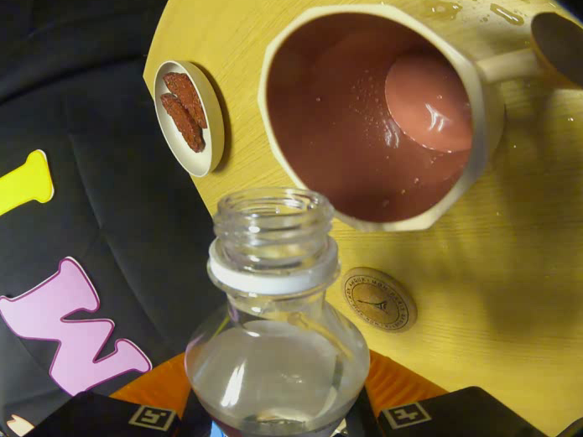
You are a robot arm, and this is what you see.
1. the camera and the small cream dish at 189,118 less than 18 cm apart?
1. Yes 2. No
2. No
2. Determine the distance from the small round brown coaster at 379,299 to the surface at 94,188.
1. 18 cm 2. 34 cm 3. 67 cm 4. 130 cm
3. 67 cm
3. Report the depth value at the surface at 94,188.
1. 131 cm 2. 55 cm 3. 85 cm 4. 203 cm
2. 55 cm
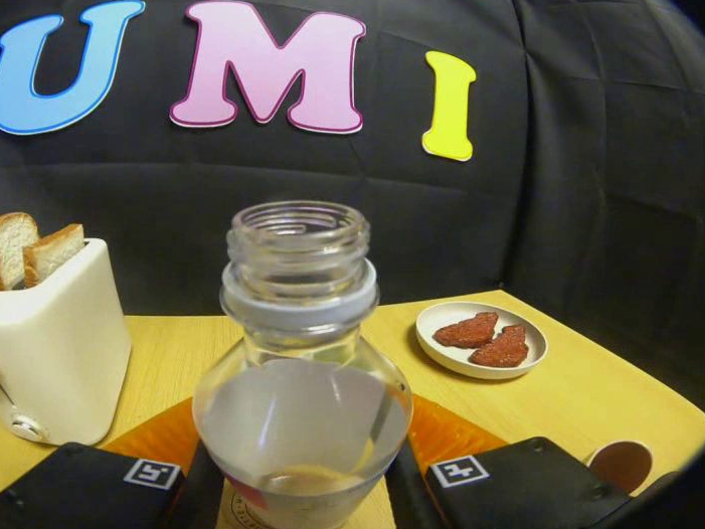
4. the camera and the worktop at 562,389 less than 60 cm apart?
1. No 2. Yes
2. Yes
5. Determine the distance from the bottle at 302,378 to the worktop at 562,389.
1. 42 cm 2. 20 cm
1. 42 cm
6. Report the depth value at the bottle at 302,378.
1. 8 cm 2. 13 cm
1. 8 cm
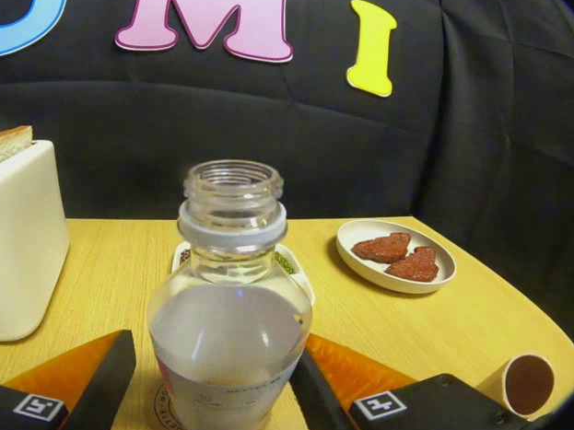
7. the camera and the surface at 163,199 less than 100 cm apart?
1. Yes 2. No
1. Yes
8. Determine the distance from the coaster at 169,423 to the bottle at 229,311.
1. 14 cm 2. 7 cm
1. 14 cm
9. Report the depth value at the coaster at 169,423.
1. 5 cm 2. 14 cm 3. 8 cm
2. 14 cm
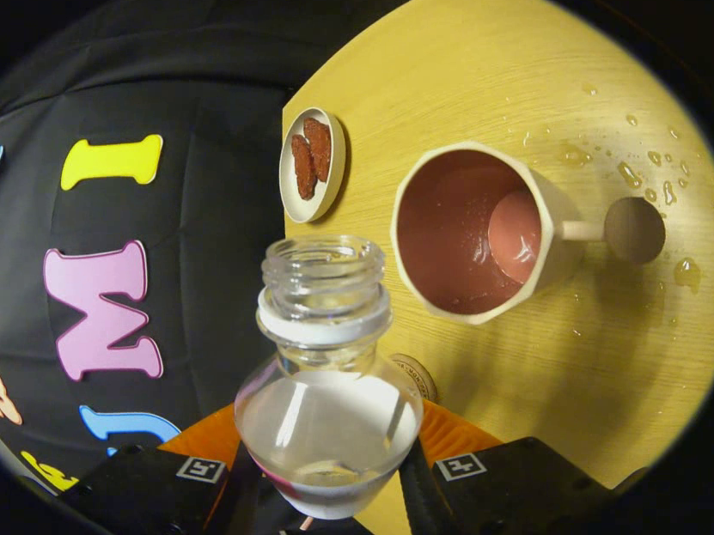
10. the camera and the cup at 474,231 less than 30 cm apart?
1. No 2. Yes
2. Yes
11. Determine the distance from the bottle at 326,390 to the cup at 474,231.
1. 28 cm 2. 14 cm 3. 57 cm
2. 14 cm
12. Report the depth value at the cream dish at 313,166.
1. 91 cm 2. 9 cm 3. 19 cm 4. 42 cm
4. 42 cm
